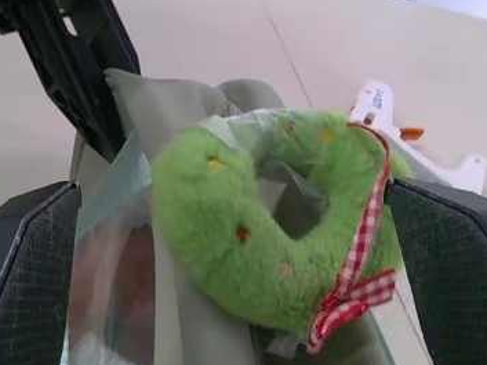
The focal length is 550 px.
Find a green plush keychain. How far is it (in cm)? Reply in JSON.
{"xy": [309, 284], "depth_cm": 12.1}
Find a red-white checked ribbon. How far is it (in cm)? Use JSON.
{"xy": [355, 293], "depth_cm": 12.0}
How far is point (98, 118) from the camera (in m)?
0.206
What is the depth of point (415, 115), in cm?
55.2
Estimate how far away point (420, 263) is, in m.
0.091
